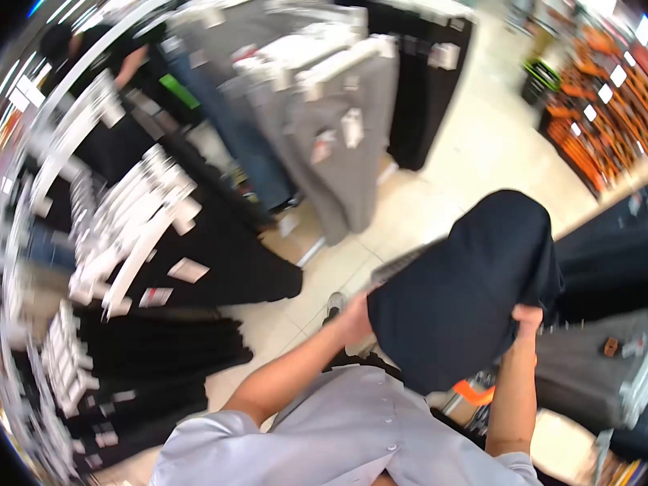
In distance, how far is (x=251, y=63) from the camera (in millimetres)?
392

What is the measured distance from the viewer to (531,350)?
0.801ft

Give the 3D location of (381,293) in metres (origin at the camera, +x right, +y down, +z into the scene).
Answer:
(0.078, 0.069, 0.329)

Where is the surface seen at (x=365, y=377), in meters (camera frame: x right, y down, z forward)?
(0.077, 0.259, 0.425)

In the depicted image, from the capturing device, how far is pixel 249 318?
1.389 m

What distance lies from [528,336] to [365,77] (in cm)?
57.6

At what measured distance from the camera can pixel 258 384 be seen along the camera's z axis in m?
0.340

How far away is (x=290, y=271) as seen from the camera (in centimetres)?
133.4

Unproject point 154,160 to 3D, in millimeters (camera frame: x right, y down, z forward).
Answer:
(-319, -154, 369)

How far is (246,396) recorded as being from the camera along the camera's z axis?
330mm

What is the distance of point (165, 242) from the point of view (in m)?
1.198

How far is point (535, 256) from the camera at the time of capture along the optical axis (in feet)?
0.634

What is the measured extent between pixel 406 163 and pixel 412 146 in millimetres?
169

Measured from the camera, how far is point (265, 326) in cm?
134.4
